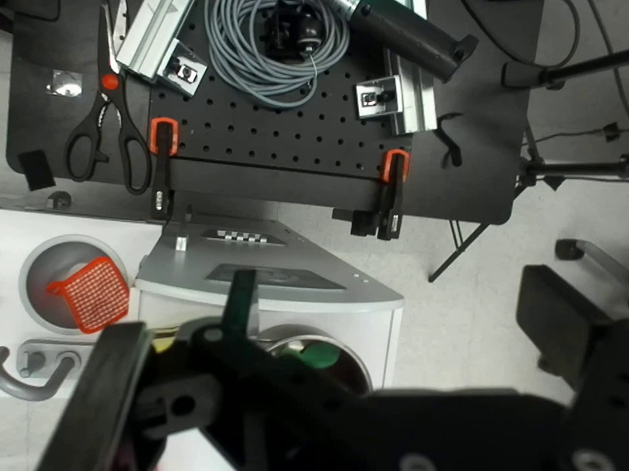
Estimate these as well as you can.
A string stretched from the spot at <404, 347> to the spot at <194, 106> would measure 41.5in.
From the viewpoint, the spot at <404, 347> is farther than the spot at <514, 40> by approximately 31.3in.
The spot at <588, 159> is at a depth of 56.2in.
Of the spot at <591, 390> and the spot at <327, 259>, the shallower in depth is the spot at <591, 390>.
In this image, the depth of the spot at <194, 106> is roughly 20.3in.
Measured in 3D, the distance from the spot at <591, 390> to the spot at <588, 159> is 61.2in.
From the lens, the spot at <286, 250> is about 27.5in away.
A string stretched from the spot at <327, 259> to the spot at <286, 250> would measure 2.5in.
